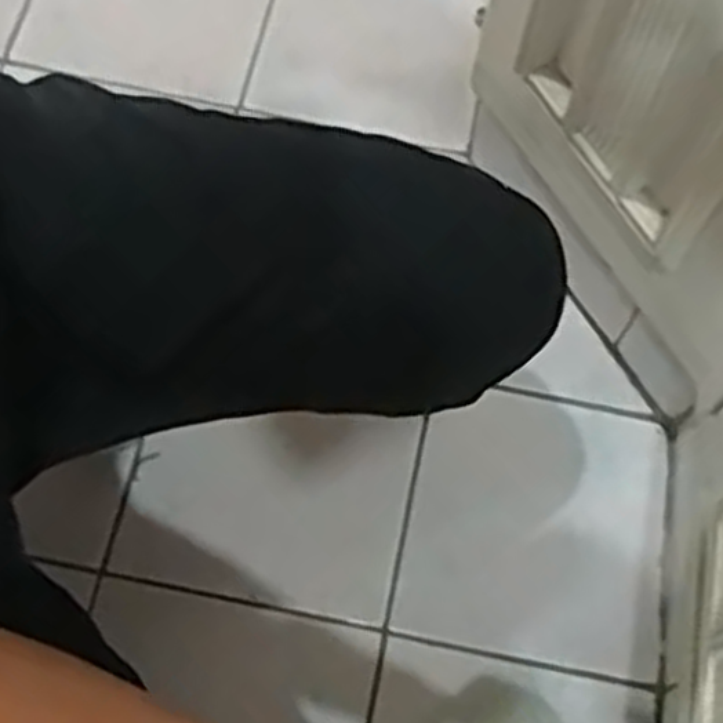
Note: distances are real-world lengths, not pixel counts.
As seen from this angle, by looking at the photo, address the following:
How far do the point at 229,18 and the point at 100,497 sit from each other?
453 mm

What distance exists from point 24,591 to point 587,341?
0.494 metres

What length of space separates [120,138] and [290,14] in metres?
0.452

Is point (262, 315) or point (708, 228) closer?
point (262, 315)

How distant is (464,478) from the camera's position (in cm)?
75.4

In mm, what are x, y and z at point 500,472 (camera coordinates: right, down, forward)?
(103, 83, 760)

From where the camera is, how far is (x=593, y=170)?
662 mm

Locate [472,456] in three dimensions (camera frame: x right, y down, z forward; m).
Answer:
(0.082, 0.071, 0.761)

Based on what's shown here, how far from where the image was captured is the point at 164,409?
528 millimetres

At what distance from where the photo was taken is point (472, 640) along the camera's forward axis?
0.711 metres

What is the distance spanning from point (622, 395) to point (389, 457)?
0.632 ft

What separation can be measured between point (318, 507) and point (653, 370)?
0.278 m

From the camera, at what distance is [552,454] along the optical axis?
2.541ft

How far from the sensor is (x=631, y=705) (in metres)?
0.693

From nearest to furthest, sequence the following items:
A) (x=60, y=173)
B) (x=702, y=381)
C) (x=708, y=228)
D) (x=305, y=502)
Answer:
(x=60, y=173)
(x=708, y=228)
(x=702, y=381)
(x=305, y=502)

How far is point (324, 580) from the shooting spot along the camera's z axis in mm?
723

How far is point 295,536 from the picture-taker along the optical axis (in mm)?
735

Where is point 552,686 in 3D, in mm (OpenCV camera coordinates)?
(133, 226, 700)

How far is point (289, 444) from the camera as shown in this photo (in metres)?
0.759

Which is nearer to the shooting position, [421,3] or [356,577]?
[356,577]

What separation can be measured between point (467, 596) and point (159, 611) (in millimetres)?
216

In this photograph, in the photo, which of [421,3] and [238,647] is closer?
[238,647]

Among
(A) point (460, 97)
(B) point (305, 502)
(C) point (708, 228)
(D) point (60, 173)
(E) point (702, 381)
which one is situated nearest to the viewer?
(D) point (60, 173)
